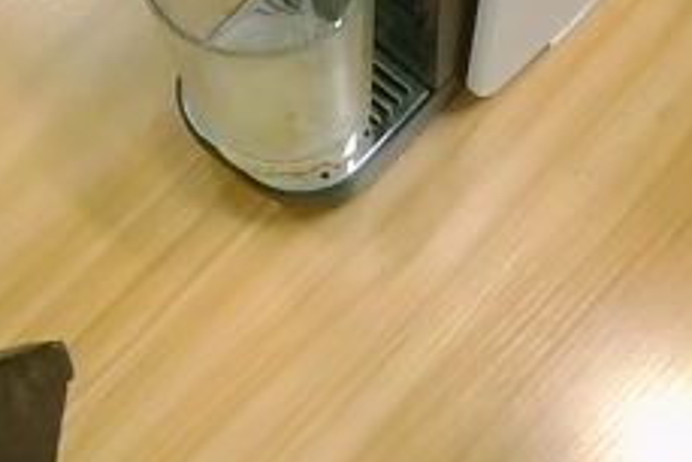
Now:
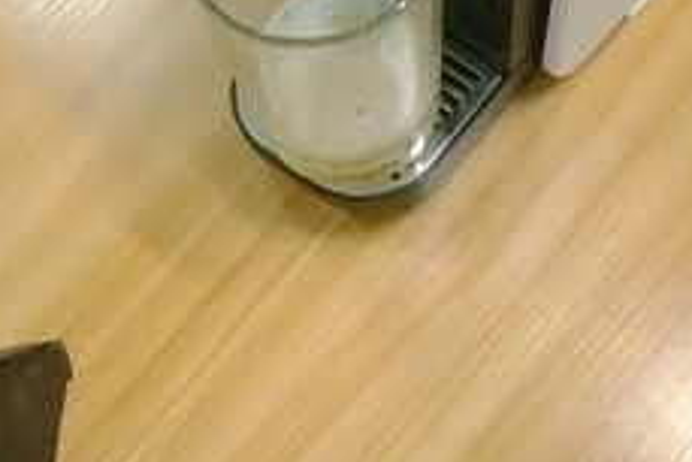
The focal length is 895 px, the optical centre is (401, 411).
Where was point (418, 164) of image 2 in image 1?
[348, 165]
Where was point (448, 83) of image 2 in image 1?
[378, 93]
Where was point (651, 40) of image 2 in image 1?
[568, 68]
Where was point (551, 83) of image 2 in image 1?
[474, 101]
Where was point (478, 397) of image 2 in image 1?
[389, 382]
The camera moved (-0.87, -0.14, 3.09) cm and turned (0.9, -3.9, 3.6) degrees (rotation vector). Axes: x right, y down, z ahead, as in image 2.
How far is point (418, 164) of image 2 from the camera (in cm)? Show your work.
Match in image 1: (348, 165)
Lens distortion: small
Without the rotation = (348, 165) rotated by (-0.9, 3.9, -3.6) degrees = (394, 182)
Shift in x = 394 - 418 = -24 px
Pixels from centre = 394 - 401 = -7 px
Depth = (focal length * move right - pixels from centre * move ahead) / shift = (895 * (-0.87) - (-7) * 3.09) / (-24) = (-778.65 - (-21.63)) / (-24) = -757.02 / (-24) = 31.5 cm
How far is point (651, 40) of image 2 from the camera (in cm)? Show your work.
Match in image 1: (568, 68)
Lens distortion: small
Without the rotation = (568, 68) rotated by (-0.9, 3.9, -3.6) degrees = (609, 67)
Shift in x = 609 - 651 = -42 px
Pixels from centre = 609 - 401 = 208 px
Depth = (focal length * move right - pixels from centre * move ahead) / shift = (895 * (-0.87) - 208 * 3.09) / (-42) = (-778.65 - 642.72) / (-42) = -1421.37 / (-42) = 33.8 cm
